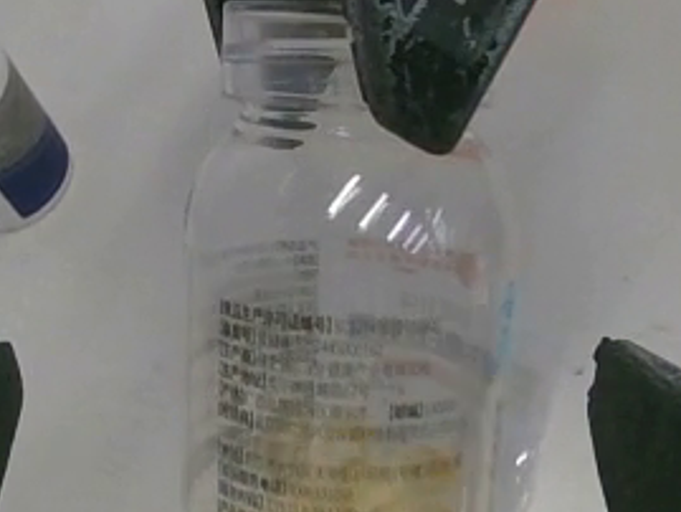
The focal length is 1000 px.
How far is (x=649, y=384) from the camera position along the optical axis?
12.5cm

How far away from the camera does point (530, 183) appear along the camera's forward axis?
358 mm

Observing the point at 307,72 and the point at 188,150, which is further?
the point at 188,150

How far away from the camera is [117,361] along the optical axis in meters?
0.350

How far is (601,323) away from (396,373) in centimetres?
21.1

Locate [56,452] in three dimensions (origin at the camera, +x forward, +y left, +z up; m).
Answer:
(0.337, 0.097, -0.067)

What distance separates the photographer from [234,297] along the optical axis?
0.440 ft

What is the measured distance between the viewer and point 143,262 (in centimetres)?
36.8

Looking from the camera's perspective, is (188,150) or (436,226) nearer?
(436,226)

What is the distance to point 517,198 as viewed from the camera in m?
0.356

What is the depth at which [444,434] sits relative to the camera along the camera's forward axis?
0.451 feet

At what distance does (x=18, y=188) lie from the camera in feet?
1.200

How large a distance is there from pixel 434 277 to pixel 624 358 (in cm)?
2.8

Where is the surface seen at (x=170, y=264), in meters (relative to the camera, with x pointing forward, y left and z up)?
(0.366, 0.063, -0.003)

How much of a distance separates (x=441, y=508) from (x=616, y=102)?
0.856ft

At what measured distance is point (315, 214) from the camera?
130 millimetres

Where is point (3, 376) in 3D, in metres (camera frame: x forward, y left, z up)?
(0.147, 0.051, -0.018)

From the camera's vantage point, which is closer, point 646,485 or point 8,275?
point 646,485

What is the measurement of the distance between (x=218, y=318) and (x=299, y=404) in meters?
0.016

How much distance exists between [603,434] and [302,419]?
0.044 meters

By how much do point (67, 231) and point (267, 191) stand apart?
0.265 m
